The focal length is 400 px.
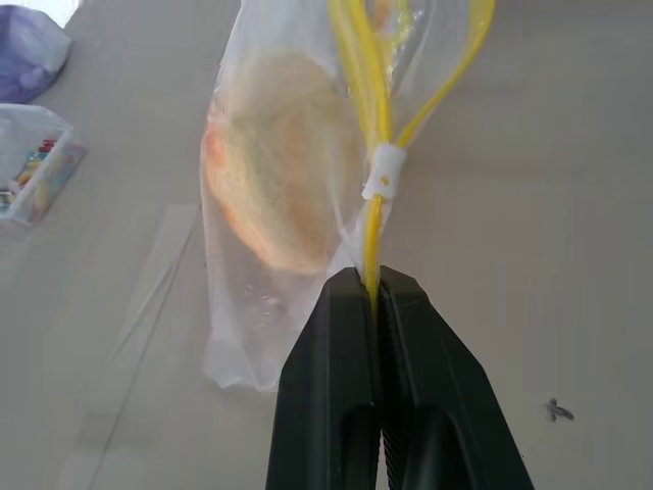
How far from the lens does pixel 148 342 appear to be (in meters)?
0.255

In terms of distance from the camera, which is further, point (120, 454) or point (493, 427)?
point (120, 454)

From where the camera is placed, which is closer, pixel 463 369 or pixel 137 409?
pixel 463 369

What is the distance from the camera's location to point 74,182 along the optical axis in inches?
15.49

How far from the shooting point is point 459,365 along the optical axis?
0.064 m

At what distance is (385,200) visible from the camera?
0.278 feet

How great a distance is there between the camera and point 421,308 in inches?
2.88

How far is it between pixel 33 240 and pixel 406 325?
16.96 inches

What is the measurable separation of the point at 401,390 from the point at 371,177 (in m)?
0.043

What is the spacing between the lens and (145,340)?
257 mm

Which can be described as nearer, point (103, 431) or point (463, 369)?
point (463, 369)

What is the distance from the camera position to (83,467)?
0.238 metres

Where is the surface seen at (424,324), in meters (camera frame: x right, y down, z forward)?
(0.017, 0.013, 0.070)

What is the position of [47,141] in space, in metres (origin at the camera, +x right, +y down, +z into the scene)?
(-0.317, -0.122, 0.453)

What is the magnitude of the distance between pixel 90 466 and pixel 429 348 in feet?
0.843

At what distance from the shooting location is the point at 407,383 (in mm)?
61

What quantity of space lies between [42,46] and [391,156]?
669mm
